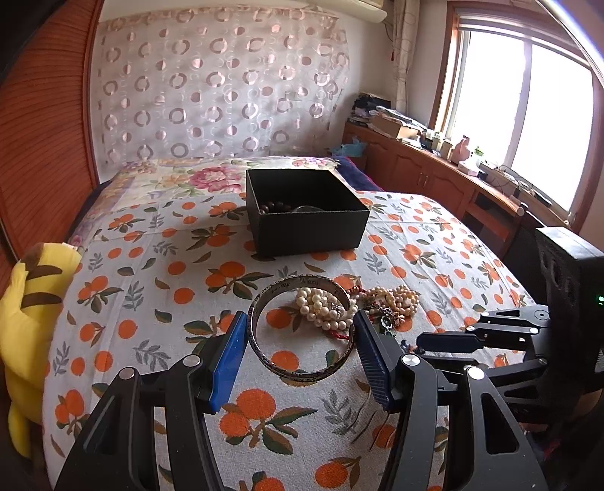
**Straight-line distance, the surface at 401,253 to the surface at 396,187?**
I get 62.3 inches.

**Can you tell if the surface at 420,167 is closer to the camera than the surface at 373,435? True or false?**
False

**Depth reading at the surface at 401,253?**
I'd say 11.7 inches.

